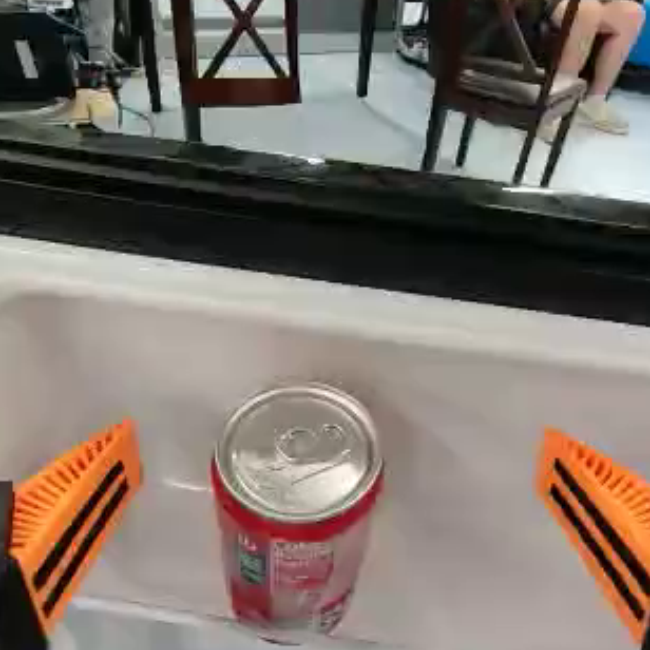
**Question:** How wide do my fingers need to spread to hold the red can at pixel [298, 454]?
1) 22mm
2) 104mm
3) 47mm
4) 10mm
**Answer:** 3)

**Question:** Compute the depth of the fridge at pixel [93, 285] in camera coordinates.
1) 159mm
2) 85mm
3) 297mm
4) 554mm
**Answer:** 1)

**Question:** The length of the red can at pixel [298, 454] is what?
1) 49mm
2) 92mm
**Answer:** 2)

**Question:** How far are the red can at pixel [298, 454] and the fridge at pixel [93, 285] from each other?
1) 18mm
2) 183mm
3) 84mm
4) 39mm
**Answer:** 3)

